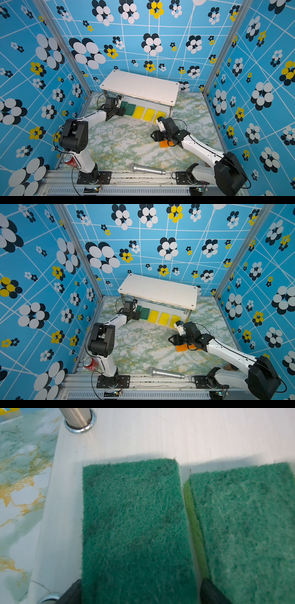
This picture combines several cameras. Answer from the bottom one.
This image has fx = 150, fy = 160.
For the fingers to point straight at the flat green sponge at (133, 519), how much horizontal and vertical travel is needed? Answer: Left by 0.4 centimetres / up by 3.3 centimetres.
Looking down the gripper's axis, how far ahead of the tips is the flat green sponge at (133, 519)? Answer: 2.2 centimetres.
